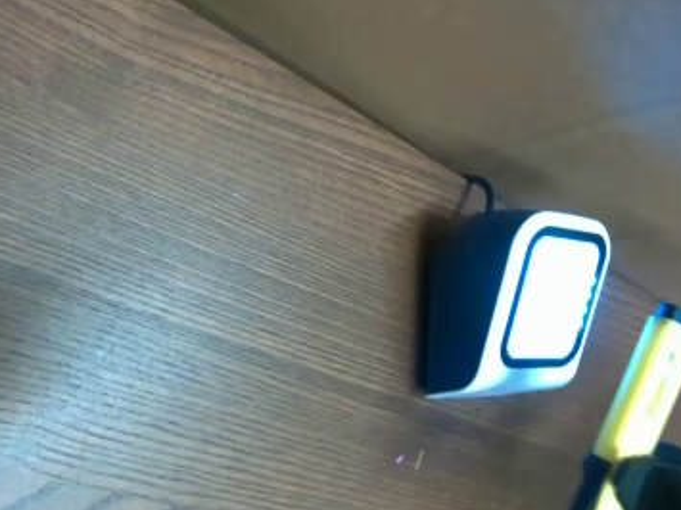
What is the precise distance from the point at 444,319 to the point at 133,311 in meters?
0.194

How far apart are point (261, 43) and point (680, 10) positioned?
0.698ft

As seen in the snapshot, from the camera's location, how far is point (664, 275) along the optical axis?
542mm

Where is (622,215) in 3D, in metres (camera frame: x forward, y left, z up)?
(0.467, -0.203, 0.028)

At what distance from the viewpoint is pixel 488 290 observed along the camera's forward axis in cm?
36.9

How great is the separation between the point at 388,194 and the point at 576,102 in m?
0.125

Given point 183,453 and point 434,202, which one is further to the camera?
point 434,202

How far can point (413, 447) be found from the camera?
0.411 metres

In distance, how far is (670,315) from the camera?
321 millimetres

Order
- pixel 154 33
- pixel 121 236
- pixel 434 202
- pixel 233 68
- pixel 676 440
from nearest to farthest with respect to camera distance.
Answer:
pixel 121 236, pixel 154 33, pixel 233 68, pixel 434 202, pixel 676 440

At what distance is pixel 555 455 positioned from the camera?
0.491 metres

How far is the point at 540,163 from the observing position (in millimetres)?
425

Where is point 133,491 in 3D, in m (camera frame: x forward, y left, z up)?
(0.304, 0.105, -0.120)

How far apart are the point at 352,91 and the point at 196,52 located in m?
0.100

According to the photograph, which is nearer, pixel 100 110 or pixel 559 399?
pixel 100 110

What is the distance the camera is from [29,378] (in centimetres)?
28.1

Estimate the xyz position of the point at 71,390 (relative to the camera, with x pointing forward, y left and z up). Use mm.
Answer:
(292, 131, -66)

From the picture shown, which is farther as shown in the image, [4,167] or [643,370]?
[643,370]

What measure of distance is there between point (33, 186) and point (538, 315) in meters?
0.288

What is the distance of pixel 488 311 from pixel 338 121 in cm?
15.1

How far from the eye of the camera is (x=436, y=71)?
36.1cm

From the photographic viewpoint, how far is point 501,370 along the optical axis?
14.86 inches

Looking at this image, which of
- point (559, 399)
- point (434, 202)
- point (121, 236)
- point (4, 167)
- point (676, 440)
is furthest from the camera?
point (676, 440)
